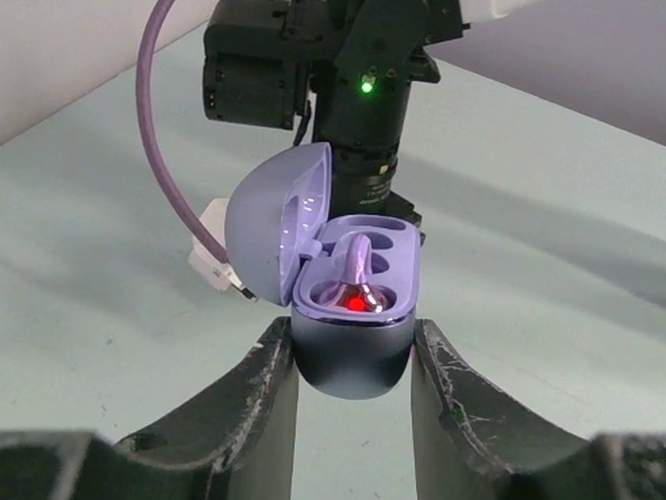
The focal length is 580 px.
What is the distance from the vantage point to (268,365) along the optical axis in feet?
0.349

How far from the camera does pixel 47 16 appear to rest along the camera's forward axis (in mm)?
600

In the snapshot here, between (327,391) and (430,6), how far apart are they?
0.246 meters

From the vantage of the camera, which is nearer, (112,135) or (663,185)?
(112,135)

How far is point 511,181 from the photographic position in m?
0.644

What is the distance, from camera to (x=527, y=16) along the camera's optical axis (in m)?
0.766

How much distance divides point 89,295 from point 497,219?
0.394 m

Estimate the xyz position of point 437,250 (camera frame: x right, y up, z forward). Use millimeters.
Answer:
(102, -1, 560)

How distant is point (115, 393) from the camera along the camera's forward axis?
0.432m

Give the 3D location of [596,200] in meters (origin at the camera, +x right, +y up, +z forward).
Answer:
(0.297, 0.055, 0.638)

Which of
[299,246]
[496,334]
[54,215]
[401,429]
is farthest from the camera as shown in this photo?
[54,215]

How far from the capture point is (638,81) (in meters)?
0.752

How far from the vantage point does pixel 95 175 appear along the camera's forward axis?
0.585m

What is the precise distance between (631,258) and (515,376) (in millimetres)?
211

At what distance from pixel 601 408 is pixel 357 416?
432mm

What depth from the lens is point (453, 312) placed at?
0.512 m

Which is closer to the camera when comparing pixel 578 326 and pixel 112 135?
pixel 578 326

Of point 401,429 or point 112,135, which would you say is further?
point 112,135

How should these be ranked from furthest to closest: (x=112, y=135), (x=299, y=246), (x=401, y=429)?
1. (x=112, y=135)
2. (x=299, y=246)
3. (x=401, y=429)

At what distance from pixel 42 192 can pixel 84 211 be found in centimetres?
4.9

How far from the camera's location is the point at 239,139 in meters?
0.645

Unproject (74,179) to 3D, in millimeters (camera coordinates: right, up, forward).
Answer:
(-249, 69, 579)

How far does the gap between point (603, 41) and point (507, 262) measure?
38.5cm
